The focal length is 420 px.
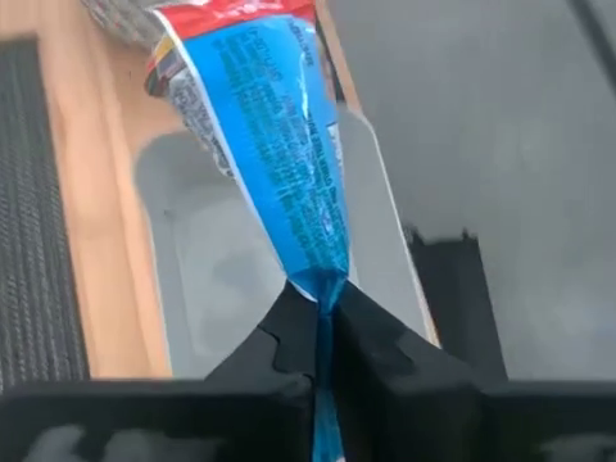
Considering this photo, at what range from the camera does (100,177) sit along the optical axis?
294 mm

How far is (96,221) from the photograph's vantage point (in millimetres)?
287

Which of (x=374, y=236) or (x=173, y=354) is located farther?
(x=374, y=236)

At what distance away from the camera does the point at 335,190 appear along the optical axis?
3.48 inches

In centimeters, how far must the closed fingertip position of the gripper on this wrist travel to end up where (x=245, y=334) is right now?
18.7

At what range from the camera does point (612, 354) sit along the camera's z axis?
1264 millimetres

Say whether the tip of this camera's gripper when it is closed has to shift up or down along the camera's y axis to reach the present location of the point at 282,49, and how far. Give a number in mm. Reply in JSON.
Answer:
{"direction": "up", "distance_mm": 55}

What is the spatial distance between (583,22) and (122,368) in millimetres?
1881

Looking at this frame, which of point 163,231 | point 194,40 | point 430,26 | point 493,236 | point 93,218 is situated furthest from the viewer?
point 430,26

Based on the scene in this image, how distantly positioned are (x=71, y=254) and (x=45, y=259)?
0.018 metres

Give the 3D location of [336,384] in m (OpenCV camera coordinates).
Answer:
(0.006, 0.031, 0.086)

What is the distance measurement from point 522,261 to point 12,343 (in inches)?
52.41

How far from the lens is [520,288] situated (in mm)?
1275

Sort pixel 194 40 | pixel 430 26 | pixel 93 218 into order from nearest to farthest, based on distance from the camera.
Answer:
1. pixel 194 40
2. pixel 93 218
3. pixel 430 26

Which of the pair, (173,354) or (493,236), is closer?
(173,354)

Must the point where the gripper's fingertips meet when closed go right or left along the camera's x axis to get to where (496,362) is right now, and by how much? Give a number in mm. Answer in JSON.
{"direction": "right", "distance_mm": 286}

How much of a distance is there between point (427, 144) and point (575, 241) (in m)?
0.536

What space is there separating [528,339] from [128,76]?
1275 mm

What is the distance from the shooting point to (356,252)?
301 mm

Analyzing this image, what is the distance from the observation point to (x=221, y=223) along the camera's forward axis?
29.8 cm

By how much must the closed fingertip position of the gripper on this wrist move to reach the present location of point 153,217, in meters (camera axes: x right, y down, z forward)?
(-0.094, -0.026, 0.135)

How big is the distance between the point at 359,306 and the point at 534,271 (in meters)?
1.380

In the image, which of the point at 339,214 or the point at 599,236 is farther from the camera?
the point at 599,236

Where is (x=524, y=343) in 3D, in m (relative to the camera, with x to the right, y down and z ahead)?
(0.611, 0.319, 1.234)

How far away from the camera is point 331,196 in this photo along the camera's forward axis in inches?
3.44

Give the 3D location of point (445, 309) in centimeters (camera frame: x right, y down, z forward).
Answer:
(21.3, 12.3, 67.0)

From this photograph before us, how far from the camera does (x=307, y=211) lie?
8.5 cm
